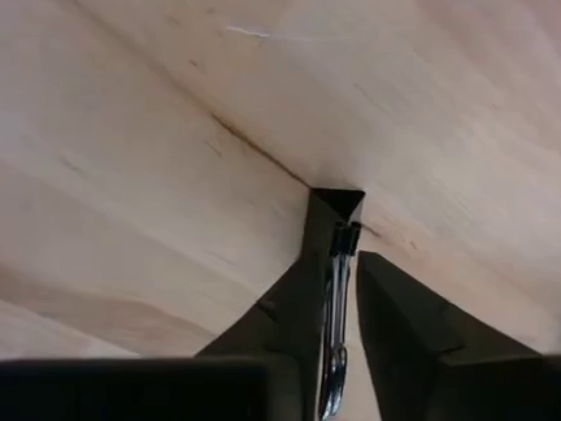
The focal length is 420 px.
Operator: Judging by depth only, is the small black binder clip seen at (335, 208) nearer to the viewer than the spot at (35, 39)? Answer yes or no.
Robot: no
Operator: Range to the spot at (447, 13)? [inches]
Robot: 3.7 in
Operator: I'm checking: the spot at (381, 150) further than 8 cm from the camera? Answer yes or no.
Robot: yes
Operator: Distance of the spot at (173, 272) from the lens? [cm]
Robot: 13.0 cm
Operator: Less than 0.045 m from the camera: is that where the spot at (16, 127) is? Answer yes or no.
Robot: no
